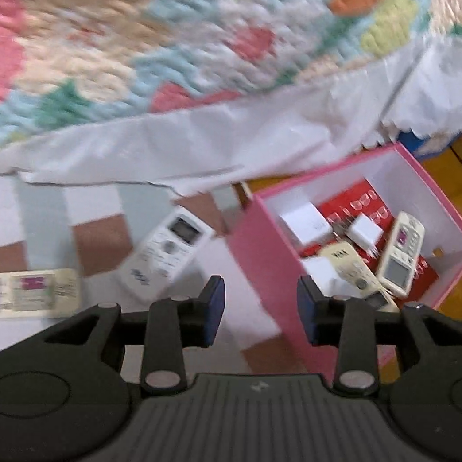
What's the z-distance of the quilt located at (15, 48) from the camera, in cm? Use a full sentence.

From where the picture was taken, the quilt located at (15, 48) is about 23.7 cm away.

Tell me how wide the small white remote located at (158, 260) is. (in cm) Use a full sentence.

The small white remote located at (158, 260) has a width of 5.7 cm.

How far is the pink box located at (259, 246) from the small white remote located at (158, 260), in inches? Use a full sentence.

Measured point to point, the pink box located at (259, 246) and the small white remote located at (158, 260) are 4.5 in apart.

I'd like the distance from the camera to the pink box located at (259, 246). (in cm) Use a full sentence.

The estimated depth of the pink box located at (259, 246) from the camera is 34.5 cm.

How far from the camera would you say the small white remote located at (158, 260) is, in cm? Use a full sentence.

Measured from the camera, the small white remote located at (158, 260) is 36.1 cm away.

